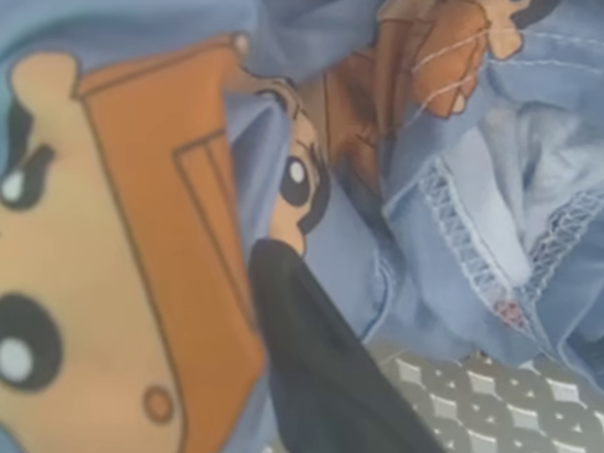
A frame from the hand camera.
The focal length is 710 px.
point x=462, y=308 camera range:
6.6 inches
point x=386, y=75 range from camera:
6.3 inches
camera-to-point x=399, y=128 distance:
6.2 inches
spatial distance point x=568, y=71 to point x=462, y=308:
2.1 inches
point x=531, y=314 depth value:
6.5 inches
